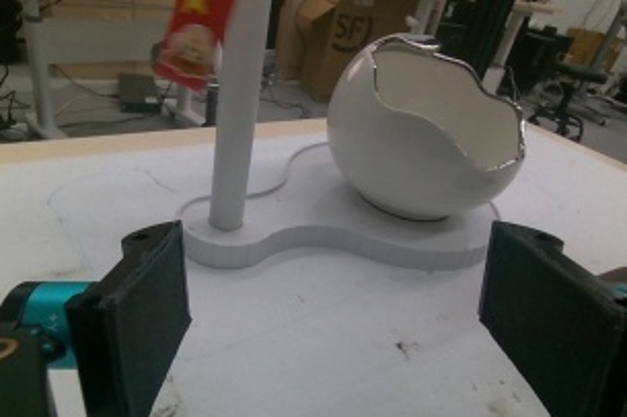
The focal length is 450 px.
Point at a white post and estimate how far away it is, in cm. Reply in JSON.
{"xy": [249, 21], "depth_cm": 20.2}
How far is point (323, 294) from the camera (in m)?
0.253
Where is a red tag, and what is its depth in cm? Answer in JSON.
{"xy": [198, 25], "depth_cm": 17.2}
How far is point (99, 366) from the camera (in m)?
0.071
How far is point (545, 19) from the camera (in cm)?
337.9
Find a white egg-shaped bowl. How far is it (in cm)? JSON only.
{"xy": [428, 148], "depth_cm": 25.6}
